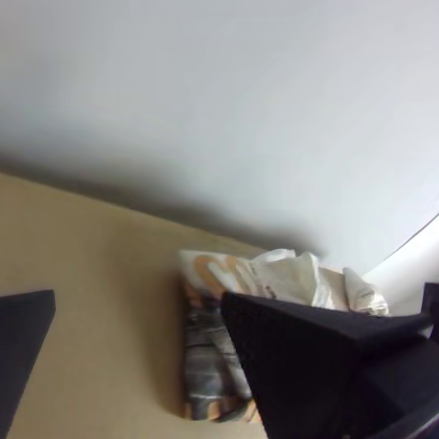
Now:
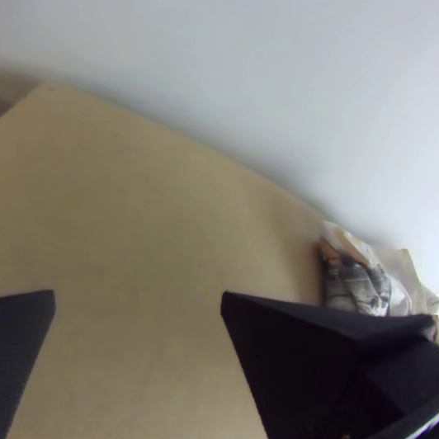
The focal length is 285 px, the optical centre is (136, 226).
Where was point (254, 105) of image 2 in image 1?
[97, 116]
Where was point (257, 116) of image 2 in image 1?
[103, 128]
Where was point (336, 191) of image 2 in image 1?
[221, 192]
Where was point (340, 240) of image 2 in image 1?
[200, 276]
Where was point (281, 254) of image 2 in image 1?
[122, 304]
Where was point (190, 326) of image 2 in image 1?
hidden
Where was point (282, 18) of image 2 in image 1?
[114, 6]
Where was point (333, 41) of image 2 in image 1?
[187, 20]
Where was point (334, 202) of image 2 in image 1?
[222, 204]
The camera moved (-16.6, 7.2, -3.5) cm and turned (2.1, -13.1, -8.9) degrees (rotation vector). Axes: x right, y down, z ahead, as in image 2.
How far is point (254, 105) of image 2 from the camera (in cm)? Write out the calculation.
Same point in image 1: (97, 116)
Lens distortion: too large to triangulate
Depth by eye ≈ 49.0 cm
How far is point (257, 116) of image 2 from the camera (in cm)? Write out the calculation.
Same point in image 1: (103, 128)
Lens distortion: too large to triangulate
Depth by eye ≈ 50.6 cm
